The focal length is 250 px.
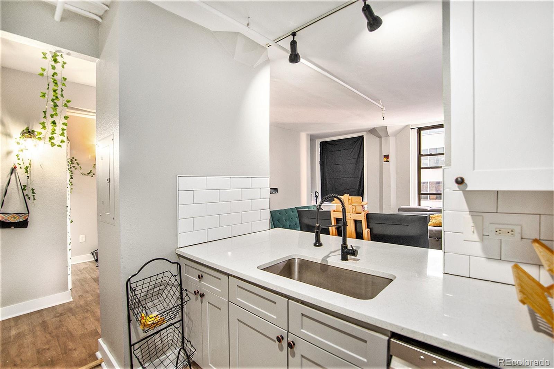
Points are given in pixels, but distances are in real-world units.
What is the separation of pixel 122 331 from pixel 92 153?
385cm

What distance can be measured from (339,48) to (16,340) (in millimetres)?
3757

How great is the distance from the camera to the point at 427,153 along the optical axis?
19.2ft

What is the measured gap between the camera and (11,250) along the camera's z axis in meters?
2.54

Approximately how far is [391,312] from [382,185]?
5.70m

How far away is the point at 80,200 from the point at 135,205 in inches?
141

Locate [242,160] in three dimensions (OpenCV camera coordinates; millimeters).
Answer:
(-307, -217, 2258)

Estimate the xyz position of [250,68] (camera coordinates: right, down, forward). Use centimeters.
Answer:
(-24, -106, 229)

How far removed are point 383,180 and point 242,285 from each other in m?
5.55

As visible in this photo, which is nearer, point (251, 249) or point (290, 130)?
point (251, 249)

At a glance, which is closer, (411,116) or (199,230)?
(199,230)

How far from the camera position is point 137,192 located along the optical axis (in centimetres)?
164

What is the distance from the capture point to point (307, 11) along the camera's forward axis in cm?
175

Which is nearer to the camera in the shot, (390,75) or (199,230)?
(199,230)

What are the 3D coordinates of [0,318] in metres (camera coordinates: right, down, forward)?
(-2.70, 1.31, 2.45)

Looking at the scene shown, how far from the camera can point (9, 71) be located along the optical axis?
253cm

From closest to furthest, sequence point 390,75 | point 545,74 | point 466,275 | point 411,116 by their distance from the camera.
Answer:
1. point 545,74
2. point 466,275
3. point 390,75
4. point 411,116

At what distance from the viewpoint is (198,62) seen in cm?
194

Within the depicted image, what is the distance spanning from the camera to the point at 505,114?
35.9 inches

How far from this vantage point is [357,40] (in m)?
2.09

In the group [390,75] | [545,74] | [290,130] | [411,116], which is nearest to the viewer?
[545,74]

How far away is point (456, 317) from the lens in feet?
2.79

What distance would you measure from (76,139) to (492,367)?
5.47 metres
